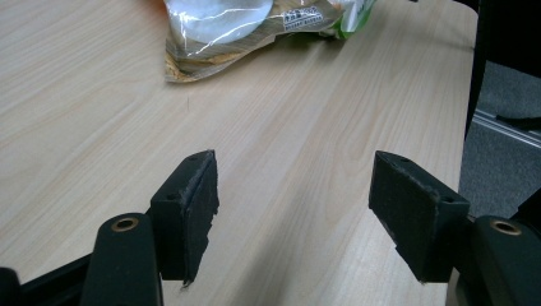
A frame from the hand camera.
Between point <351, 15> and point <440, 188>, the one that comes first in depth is point <440, 188>.
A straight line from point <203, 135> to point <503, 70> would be one hundred seventy-seven centimetres long.
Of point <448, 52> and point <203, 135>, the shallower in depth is point <203, 135>.
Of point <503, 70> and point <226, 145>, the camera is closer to point <226, 145>.
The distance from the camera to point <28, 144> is seventeen centimetres.
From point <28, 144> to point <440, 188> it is twenty-two centimetres.
